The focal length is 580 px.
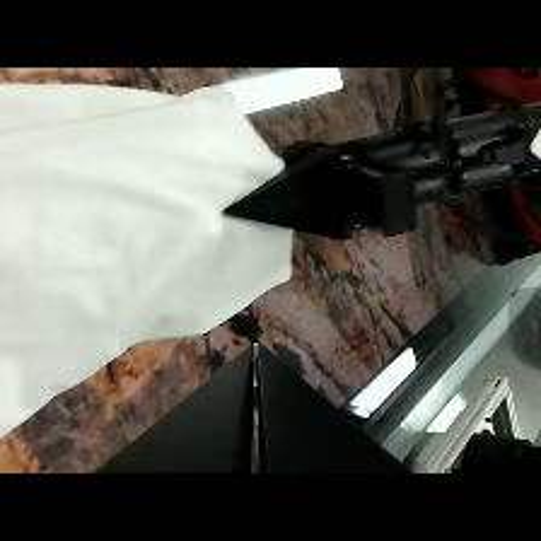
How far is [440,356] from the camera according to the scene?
824 mm

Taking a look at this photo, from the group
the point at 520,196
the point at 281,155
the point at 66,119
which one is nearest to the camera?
the point at 66,119

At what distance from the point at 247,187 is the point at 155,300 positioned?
14.4cm

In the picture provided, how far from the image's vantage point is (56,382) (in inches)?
16.08

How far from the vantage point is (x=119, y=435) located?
444 millimetres

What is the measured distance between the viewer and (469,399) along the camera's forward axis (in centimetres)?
87.9

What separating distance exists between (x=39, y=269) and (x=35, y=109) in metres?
0.112

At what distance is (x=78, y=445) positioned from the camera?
1.378 ft

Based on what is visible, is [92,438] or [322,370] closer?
[92,438]

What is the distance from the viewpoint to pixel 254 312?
21.85 inches

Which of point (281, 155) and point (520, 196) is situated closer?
point (281, 155)

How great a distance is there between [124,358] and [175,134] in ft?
0.622

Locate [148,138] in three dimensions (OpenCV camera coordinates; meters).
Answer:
(-0.083, -0.113, 0.465)

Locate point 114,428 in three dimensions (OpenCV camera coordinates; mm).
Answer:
(-105, 114, 441)

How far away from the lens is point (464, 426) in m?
0.837

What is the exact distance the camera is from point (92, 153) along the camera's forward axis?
42.9cm

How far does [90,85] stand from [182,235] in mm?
134

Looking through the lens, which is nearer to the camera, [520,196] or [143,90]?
[143,90]

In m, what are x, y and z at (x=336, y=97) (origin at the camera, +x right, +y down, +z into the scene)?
(0.097, -0.208, 0.663)

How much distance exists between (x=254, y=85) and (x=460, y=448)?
559mm

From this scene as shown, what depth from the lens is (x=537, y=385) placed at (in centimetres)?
107.9

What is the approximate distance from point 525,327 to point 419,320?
37.8cm

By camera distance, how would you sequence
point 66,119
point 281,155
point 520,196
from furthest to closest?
point 520,196 > point 281,155 > point 66,119
